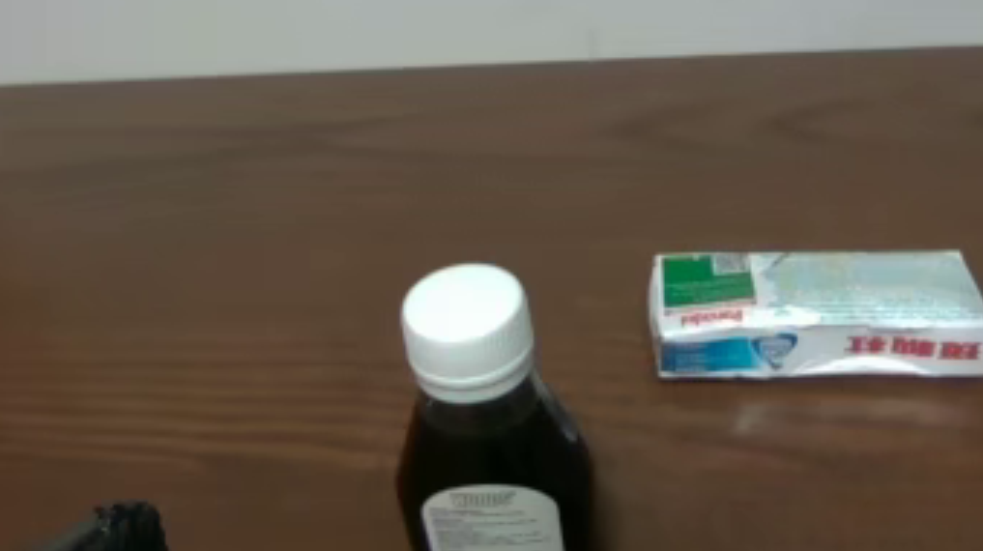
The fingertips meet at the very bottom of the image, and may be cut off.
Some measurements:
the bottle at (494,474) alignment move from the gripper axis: Left by 2.5 centimetres, then down by 8.9 centimetres
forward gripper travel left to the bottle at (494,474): 10.9 centimetres
